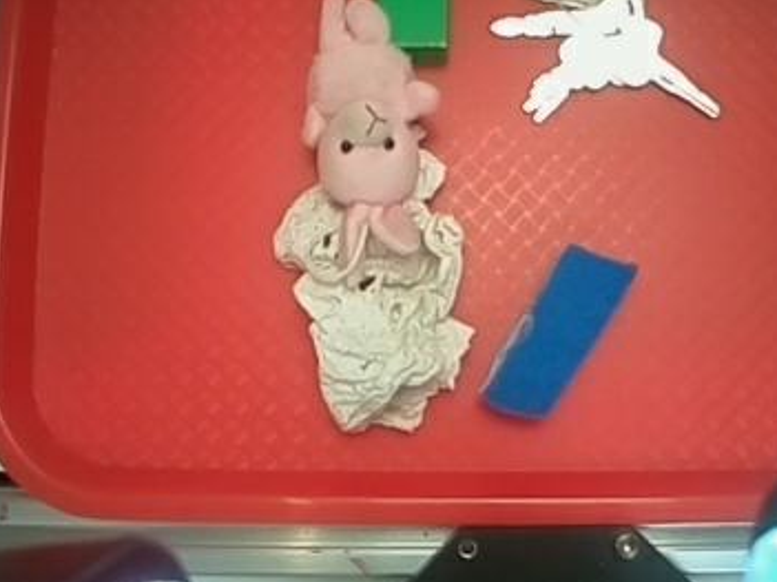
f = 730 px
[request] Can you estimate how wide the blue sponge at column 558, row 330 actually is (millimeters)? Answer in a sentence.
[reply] The blue sponge at column 558, row 330 is approximately 29 mm in width.
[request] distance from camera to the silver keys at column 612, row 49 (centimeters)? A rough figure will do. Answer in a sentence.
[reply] Measured from the camera, the silver keys at column 612, row 49 is 31 cm away.
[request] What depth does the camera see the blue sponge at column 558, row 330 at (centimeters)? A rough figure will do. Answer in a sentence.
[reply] From where the picture was taken, the blue sponge at column 558, row 330 is about 29 cm away.
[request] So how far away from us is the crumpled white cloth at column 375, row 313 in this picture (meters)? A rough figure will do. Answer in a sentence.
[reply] The camera is separated from the crumpled white cloth at column 375, row 313 by 0.29 m.
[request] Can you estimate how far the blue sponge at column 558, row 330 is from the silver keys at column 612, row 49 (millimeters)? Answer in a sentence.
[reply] The direct distance between the silver keys at column 612, row 49 and the blue sponge at column 558, row 330 works out to 125 mm.
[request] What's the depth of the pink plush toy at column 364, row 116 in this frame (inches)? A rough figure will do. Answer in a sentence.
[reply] The pink plush toy at column 364, row 116 is at a depth of 11 in.
